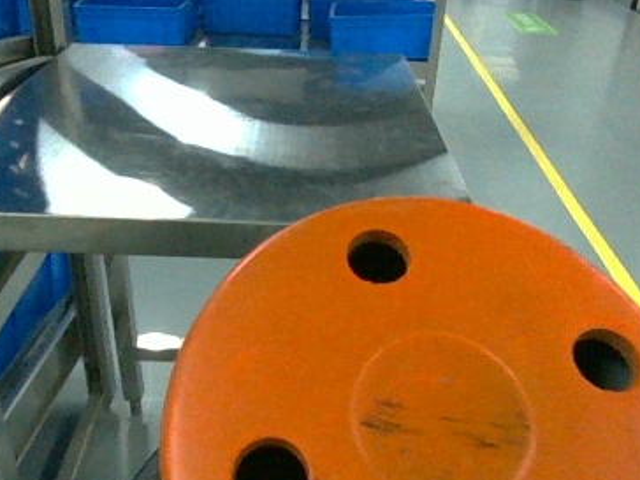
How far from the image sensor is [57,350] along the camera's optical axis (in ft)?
4.245

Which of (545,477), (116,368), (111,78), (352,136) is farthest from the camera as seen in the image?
(116,368)

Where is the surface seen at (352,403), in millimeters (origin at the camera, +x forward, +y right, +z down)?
(71, 3, 16)

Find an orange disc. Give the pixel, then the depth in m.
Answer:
[445, 438], 0.071 m

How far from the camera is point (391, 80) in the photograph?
1047mm

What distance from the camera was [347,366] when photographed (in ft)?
0.232

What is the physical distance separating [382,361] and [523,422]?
15 millimetres

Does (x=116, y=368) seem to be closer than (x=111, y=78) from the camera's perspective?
No

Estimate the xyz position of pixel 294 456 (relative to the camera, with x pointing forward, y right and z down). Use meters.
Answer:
(0.070, -0.003, 0.022)

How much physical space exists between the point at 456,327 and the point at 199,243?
1.901 ft

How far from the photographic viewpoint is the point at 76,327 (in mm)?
1391

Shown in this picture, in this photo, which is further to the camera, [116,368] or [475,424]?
[116,368]

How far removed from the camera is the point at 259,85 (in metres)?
1.000

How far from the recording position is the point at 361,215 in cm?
7.3

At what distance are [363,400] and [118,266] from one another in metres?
1.303

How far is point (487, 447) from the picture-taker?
0.070 metres

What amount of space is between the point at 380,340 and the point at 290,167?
0.687 metres

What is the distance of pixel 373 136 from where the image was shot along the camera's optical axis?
0.845m
